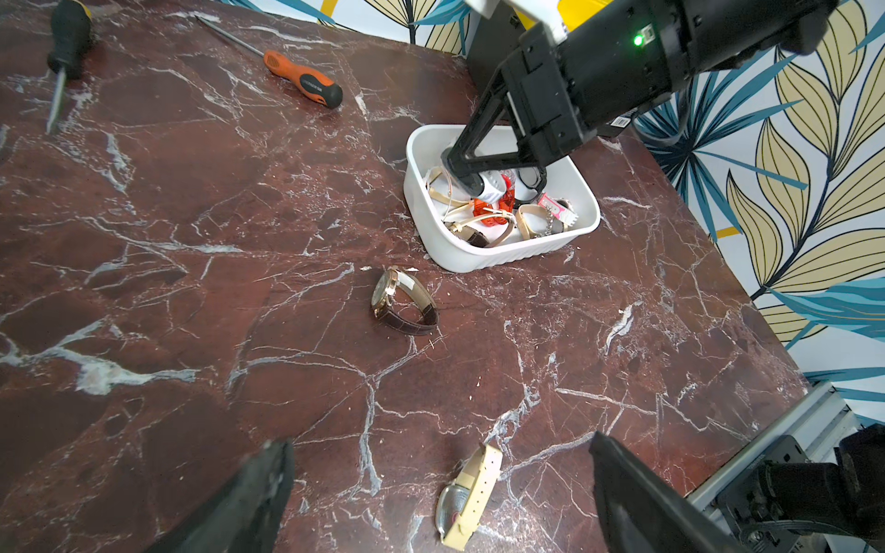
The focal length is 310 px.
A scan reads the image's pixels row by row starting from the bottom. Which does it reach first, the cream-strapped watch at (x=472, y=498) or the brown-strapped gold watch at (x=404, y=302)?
the cream-strapped watch
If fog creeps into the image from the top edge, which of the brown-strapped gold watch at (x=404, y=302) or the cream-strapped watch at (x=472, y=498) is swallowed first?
the brown-strapped gold watch
